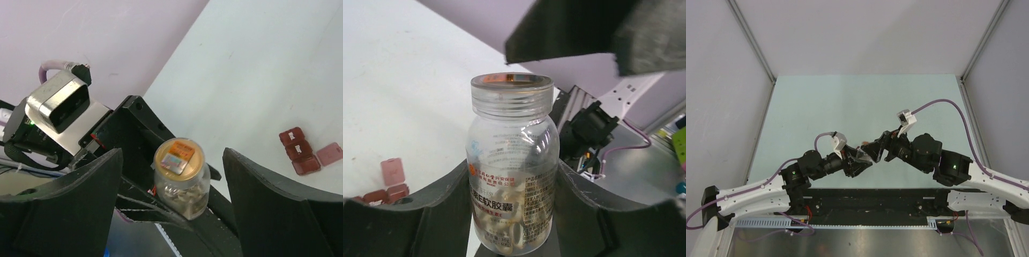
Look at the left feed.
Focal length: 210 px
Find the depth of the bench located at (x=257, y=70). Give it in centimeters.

51.8 centimeters

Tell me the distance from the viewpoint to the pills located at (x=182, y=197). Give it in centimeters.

17.9 centimeters

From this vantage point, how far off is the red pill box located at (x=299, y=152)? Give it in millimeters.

374 millimeters

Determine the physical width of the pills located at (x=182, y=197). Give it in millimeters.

52 millimeters

